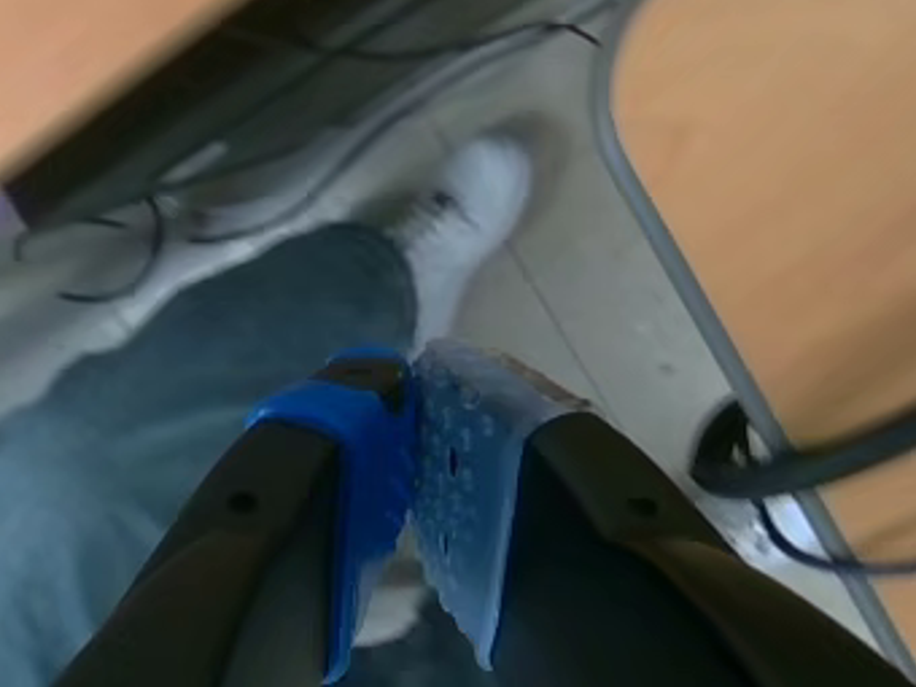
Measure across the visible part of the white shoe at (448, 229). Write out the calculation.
True size ≈ 9.8 cm
Edge pixels: (410, 205), (489, 255)
Apparent size = sqrt((489 - 410)^2 + (255 - 205)^2) = 93 px
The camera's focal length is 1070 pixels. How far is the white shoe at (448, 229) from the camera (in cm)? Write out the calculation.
Distance from the camera = focal length * true size / apparent size = 1070 * 9.8 / 93 = 112.8 cm
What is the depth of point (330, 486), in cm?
10.1
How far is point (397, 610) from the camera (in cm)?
128.7
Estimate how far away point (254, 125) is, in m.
0.75
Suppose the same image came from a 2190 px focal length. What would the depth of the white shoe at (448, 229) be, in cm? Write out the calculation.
Distance from the camera = focal length * true size / apparent size = 2190 * 9.8 / 93 = 230.8 cm
